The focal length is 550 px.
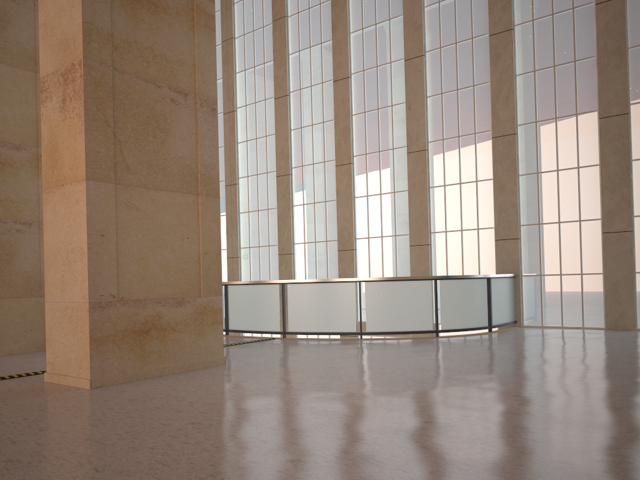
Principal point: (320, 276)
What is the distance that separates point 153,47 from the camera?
10507 mm

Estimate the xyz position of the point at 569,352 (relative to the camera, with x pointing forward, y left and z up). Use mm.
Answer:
(12153, -5487, -1668)

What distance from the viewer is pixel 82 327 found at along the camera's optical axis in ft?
30.9

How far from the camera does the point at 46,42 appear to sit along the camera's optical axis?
33.0ft

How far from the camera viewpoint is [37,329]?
15.1 metres

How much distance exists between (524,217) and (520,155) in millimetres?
2056

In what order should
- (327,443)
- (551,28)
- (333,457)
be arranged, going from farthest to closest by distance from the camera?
(551,28) → (327,443) → (333,457)

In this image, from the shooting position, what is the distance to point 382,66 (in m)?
21.6

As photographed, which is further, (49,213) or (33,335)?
(33,335)

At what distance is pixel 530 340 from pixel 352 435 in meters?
9.82

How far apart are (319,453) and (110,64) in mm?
7858

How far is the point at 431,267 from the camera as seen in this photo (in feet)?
67.0

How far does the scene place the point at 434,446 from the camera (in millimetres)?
5606

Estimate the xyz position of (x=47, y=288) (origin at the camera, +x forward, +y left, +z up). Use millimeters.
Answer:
(10122, 4993, -223)

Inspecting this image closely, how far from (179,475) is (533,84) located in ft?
57.7

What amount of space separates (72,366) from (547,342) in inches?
430

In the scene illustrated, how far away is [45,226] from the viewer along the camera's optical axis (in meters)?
10.1

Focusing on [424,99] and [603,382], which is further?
[424,99]

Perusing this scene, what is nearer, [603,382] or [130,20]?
[603,382]

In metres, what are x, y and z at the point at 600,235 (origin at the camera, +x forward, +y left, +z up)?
(17.04, -8.63, 1.26)

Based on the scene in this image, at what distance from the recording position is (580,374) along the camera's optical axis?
939cm

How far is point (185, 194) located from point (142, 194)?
1.03 m

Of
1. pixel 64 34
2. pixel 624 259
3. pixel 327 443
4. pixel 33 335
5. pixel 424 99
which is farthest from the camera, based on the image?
pixel 424 99
